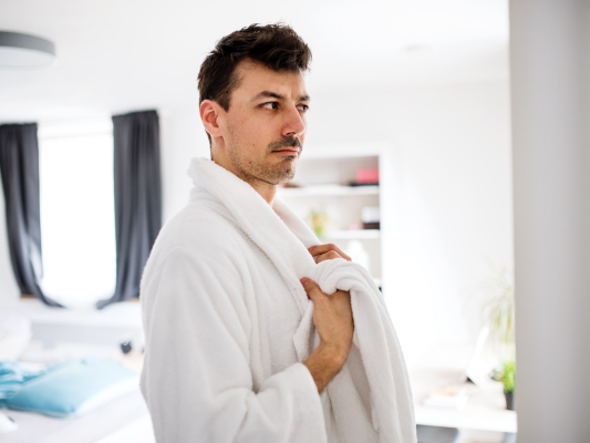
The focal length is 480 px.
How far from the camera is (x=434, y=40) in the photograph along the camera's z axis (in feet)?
9.78

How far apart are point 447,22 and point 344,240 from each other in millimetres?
2116

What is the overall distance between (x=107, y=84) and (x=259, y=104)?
3423mm

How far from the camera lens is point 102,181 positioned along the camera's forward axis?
208 inches

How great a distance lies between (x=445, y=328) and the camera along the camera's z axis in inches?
158

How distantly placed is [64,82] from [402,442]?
393cm

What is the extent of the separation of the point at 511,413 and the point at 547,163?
1.84 meters

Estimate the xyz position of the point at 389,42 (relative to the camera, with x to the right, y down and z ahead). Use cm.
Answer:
(60, -113, 302)

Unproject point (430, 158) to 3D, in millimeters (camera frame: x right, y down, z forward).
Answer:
(1147, -531, 4036)

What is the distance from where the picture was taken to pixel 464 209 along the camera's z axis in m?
3.95

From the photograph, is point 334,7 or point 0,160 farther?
point 0,160

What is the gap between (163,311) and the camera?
802 millimetres

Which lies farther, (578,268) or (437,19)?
(437,19)

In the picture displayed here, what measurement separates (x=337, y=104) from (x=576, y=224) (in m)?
3.80

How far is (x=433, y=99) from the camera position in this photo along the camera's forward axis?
158 inches

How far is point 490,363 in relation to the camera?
2802 mm

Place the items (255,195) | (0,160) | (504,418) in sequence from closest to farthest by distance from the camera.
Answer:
(255,195) → (504,418) → (0,160)

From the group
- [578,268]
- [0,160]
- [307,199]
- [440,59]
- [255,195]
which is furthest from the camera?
[0,160]

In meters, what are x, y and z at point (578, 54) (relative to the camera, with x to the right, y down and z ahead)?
(0.42, -0.25, 0.70)

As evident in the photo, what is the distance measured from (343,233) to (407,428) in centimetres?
309

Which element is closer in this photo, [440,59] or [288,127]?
[288,127]

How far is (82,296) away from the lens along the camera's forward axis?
5163 mm

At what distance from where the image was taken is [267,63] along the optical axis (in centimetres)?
103
